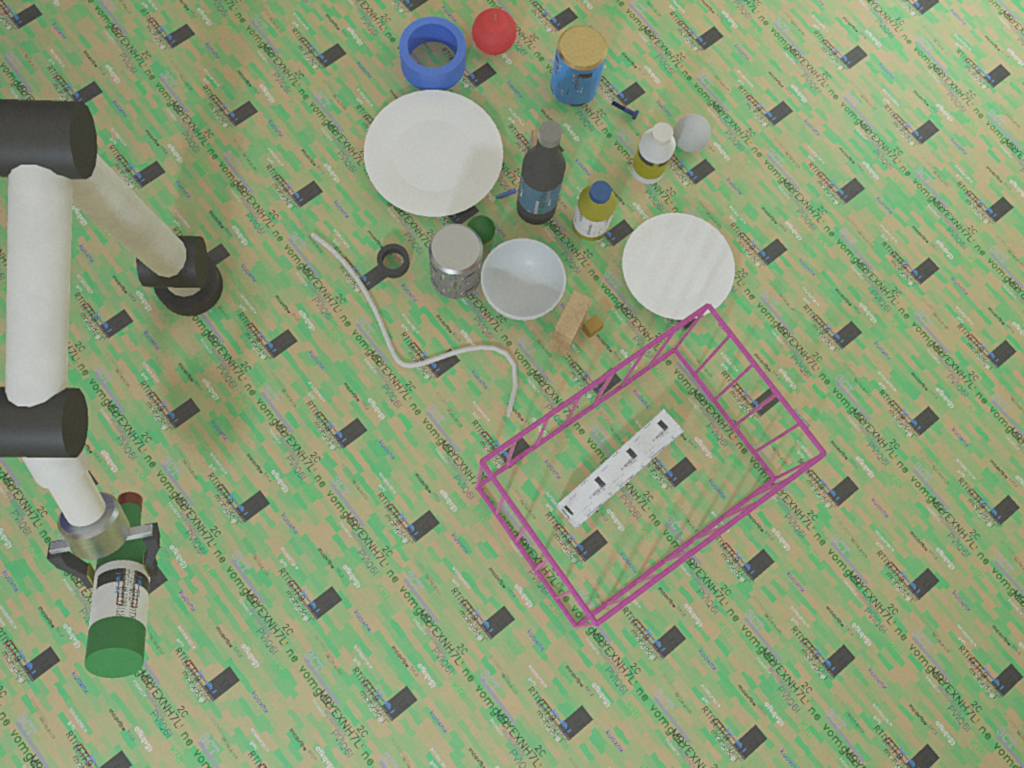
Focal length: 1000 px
From where the picture was taken, the plate near (x=678, y=265) is about 4.9 feet away.
The distance between the lens and the can near (x=578, y=65) is 4.8 feet.
Seen from the camera, the bottle near (x=541, y=176) lies at a depth of 4.5 feet.
The range from the camera to point (x=110, y=486) is 4.5 feet.
From the can near (x=578, y=65) to the bottle near (x=541, y=176) it is 0.7 feet.
Relative to the camera, point (x=435, y=245) sits at a depth of 4.5 feet.
The camera sees point (x=195, y=642) at a depth of 4.4 feet.
Seen from the camera, point (x=183, y=240) lies at a depth of 4.4 feet.
